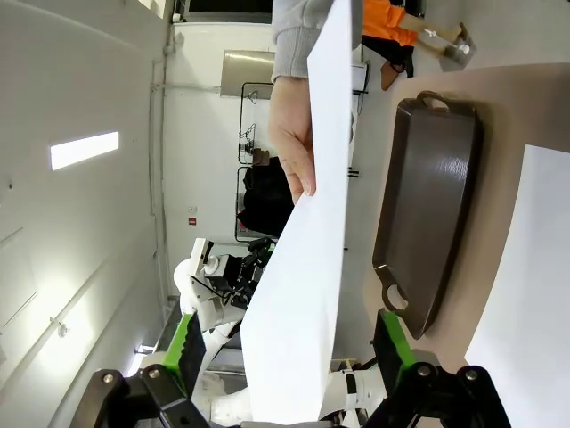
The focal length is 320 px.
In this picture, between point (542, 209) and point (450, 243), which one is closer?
point (542, 209)

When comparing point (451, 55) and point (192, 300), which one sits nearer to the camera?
point (192, 300)

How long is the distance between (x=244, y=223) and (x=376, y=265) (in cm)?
337.1

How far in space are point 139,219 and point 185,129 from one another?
50.83 inches

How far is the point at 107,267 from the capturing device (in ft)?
9.133

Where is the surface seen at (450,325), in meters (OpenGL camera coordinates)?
(0.254, -0.163, -0.435)

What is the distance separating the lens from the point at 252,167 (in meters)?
3.890

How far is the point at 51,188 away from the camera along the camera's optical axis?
1.874m

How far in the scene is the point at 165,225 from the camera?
4417mm

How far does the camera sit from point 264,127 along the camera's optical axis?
3.839 meters

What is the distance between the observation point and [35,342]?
163.0cm

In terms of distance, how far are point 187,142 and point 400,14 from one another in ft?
10.488

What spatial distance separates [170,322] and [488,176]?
508.3cm

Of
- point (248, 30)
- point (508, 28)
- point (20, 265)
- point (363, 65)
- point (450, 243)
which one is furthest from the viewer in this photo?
point (248, 30)

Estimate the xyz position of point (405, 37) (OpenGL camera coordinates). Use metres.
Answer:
(0.673, 1.032, -1.522)

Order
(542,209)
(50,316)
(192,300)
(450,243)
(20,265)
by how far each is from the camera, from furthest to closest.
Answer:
1. (50,316)
2. (20,265)
3. (192,300)
4. (450,243)
5. (542,209)

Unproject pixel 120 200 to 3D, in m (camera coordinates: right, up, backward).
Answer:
(-1.741, 0.214, -3.079)

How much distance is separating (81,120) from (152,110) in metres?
1.531

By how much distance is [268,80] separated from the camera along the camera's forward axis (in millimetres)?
3636

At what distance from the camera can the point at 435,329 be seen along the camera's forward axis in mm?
478

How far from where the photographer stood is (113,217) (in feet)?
9.638

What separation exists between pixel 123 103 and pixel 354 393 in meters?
3.229

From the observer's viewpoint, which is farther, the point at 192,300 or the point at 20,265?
the point at 20,265
